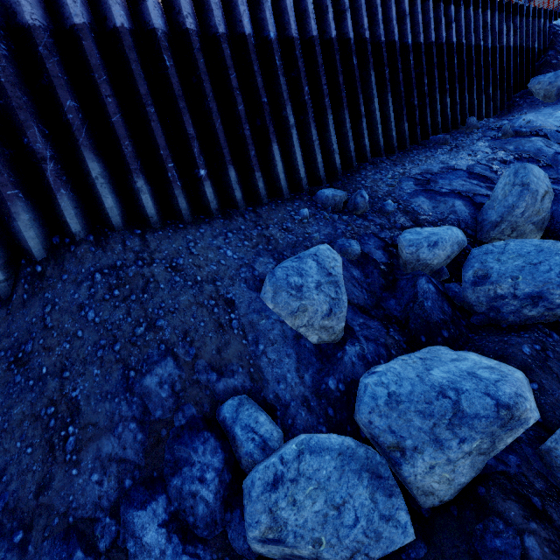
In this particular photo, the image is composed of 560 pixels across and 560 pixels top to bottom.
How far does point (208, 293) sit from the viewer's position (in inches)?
146

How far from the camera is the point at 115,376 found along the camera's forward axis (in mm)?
3055

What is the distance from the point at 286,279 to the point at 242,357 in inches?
42.9

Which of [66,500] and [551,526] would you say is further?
[66,500]

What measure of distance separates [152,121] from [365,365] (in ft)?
14.7

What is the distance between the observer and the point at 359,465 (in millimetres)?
2186

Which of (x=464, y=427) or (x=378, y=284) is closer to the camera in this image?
(x=464, y=427)

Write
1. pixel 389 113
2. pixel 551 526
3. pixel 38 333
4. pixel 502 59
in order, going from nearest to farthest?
pixel 551 526 < pixel 38 333 < pixel 389 113 < pixel 502 59

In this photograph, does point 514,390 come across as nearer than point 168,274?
Yes

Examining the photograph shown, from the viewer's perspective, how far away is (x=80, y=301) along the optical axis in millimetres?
3502

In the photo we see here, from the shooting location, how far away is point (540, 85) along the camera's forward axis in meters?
8.50

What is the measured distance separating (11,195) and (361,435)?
4944 millimetres

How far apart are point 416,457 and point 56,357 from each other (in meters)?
3.74

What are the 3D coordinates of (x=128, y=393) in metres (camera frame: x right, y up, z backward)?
(-1.61, -1.20, -2.96)

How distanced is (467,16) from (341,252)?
9.04 meters

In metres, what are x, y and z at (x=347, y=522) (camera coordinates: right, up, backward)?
(0.50, -1.78, -2.05)

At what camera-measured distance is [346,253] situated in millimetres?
4285

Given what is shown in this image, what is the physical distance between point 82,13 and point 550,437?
691 centimetres

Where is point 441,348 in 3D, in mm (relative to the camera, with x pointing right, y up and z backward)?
(1590, -677, -2758)

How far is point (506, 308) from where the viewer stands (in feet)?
11.0

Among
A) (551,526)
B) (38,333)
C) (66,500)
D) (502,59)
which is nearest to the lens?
(551,526)

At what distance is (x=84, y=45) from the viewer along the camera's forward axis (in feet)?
12.0

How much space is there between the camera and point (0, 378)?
3.08 meters
